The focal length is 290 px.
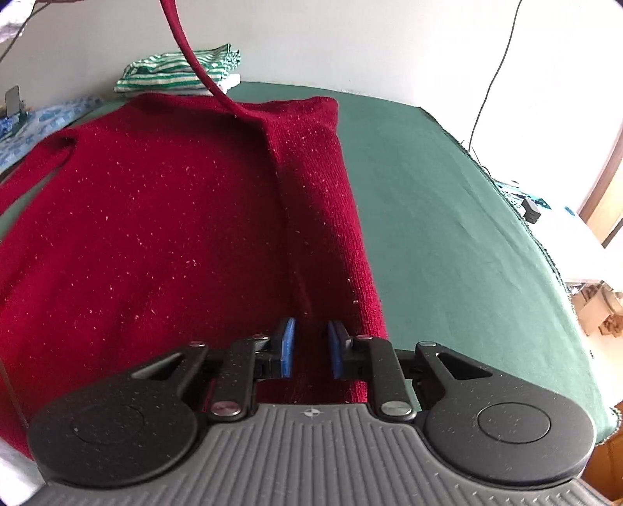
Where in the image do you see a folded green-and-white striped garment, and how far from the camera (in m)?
(183, 74), 0.438 m

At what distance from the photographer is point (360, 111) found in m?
0.530

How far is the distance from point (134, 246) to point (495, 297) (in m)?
0.296

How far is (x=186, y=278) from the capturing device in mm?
177

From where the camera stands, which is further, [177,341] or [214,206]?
[214,206]

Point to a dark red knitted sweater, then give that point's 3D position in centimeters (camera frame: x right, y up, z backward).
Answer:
[164, 218], at (-12.3, 2.7, -21.4)

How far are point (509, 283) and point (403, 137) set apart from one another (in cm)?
32.0

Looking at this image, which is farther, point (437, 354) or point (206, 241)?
point (206, 241)

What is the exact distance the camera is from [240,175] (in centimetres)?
26.8

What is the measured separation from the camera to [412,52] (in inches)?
22.18

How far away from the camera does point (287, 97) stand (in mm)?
529

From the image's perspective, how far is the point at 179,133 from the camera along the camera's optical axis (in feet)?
1.053

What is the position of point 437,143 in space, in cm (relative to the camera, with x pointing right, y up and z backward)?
(22.7, 19.8, -47.3)

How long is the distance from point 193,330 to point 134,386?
0.101 meters

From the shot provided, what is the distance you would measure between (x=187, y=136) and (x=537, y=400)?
15.31 inches

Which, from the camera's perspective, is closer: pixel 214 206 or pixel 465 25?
pixel 214 206

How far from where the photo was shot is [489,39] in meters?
0.501

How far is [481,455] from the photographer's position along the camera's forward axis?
37 millimetres

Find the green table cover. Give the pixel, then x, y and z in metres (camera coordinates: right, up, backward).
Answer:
[448,218], at (0.145, 0.035, -0.288)

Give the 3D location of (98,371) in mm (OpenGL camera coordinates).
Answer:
(-119, -67, -115)
